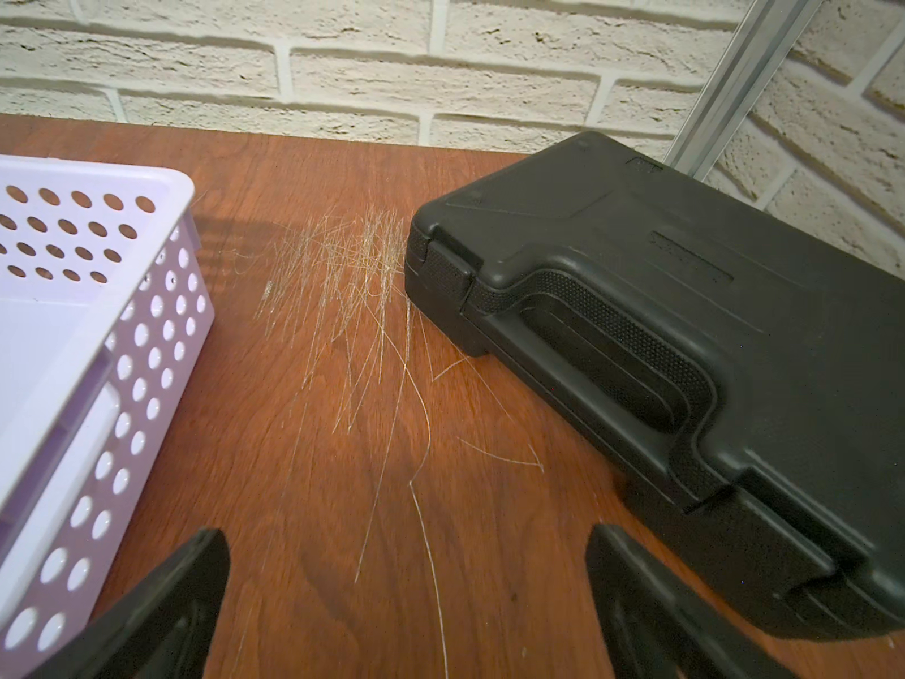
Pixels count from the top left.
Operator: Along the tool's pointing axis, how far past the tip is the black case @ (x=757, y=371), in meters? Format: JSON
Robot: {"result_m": 0.06}
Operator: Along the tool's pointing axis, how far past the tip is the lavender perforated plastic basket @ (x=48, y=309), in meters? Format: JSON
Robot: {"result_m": 0.13}
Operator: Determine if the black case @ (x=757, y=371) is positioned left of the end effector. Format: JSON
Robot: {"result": false}
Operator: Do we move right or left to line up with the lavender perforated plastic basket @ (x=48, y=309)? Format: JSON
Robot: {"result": "left"}
